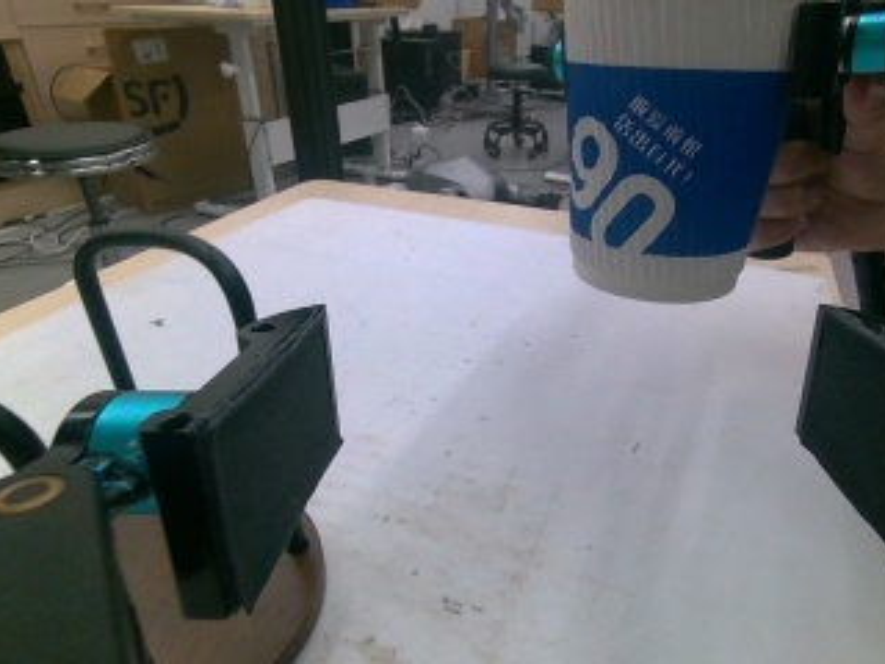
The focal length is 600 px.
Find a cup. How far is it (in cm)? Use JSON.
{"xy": [676, 142], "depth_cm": 16.3}
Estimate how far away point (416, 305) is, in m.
0.425
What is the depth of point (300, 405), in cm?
8.4
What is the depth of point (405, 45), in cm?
381.4
